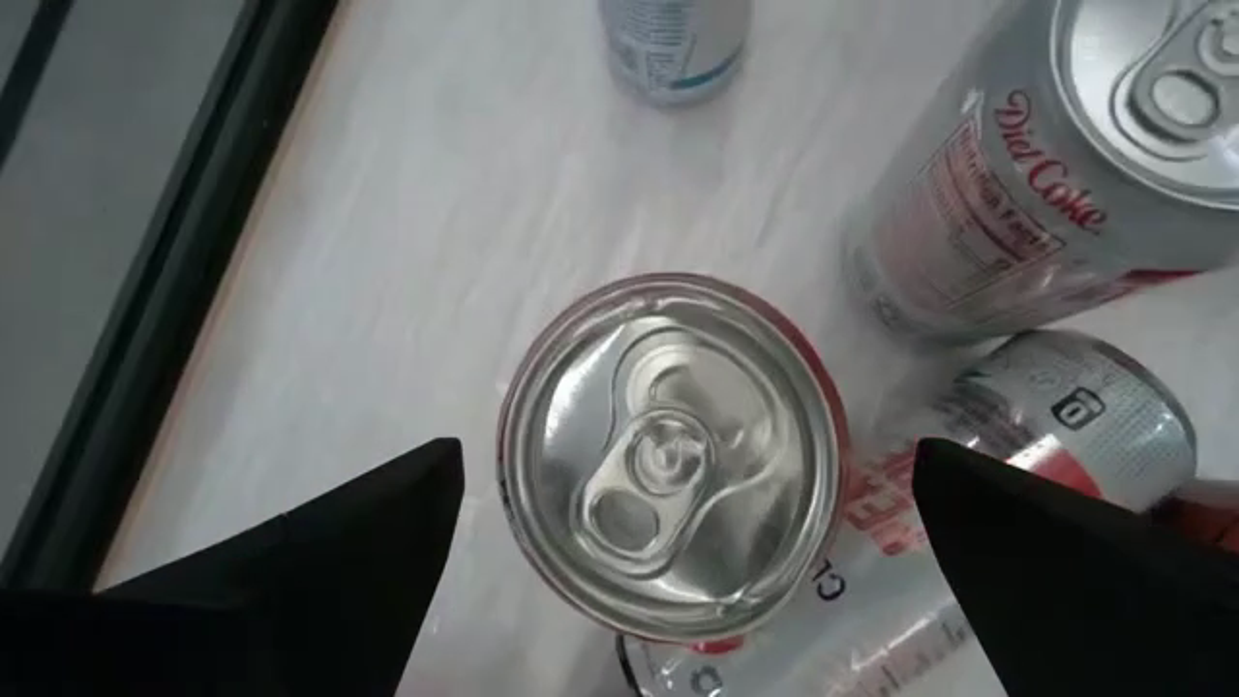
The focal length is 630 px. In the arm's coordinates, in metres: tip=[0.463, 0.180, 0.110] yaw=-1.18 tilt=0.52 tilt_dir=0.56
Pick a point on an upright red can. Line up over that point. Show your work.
Upright red can: pixel (666, 465)
Going straight down, the gripper lands at: (683, 463)
Gap right in the image ≈ -0.002 m
Gap up in the image ≈ 0.000 m
Image right, in the arm's axes = (cos(yaw), sin(yaw)) = (cos(-1.18), sin(-1.18)) = (0.381, -0.925)
Image up, in the arm's axes = (-sin(yaw), cos(yaw)) = (0.925, 0.381)
Move = gap right * image right + gap up * image up = -0.002 * (0.381, -0.925) + 0.000 * (0.925, 0.381) = (-0.001, 0.002) m
Goal = tip + move = (0.463, 0.180) + (-0.001, 0.002) = (0.462, 0.182) m
Length of the move = sqrt((-0.001)^2 + 0.002^2) = 0.002 m
Lined up before moving (within 0.02 m)? 0.002 < 0.02, so yes
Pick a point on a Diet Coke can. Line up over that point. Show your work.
Diet Coke can: pixel (1057, 157)
Going straight down, the gripper lands at: (683, 463)
Gap right in the image ≈ 0.064 m
Gap up in the image ≈ 0.050 m
Image right, in the arm's axes = (cos(yaw), sin(yaw)) = (cos(-1.18), sin(-1.18)) = (0.381, -0.925)
Image up, in the arm's axes = (-sin(yaw), cos(yaw)) = (0.925, 0.381)
Move = gap right * image right + gap up * image up = 0.064 * (0.381, -0.925) + 0.050 * (0.925, 0.381) = (0.071, -0.040) m
Goal = tip + move = (0.463, 0.180) + (0.071, -0.040) = (0.534, 0.140) m
Length of the move = sqrt(0.071^2 + (-0.040)^2) = 0.081 m
Lined up before moving (within 0.02 m)? 0.081 >= 0.02, so no
